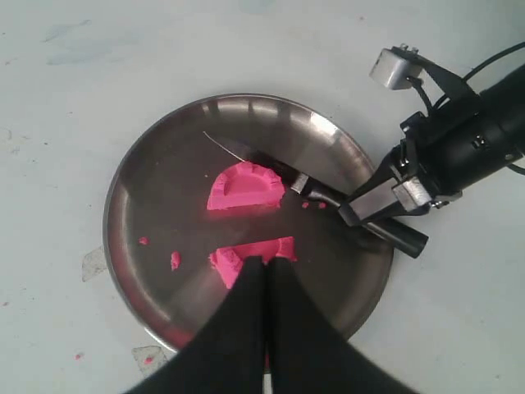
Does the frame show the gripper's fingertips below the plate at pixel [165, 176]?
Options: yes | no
yes
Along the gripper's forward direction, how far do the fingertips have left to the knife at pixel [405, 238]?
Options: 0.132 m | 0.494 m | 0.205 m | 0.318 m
0.205 m
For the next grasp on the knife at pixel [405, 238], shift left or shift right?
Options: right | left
right
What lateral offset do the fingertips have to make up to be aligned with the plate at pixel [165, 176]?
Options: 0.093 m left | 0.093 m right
0.093 m left
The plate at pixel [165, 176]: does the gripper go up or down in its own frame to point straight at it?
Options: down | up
down
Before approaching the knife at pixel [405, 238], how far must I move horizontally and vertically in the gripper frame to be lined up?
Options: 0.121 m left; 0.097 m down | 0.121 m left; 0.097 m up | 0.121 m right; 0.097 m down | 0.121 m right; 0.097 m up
0.121 m right; 0.097 m down
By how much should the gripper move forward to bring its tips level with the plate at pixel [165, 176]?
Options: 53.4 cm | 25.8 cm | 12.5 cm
25.8 cm
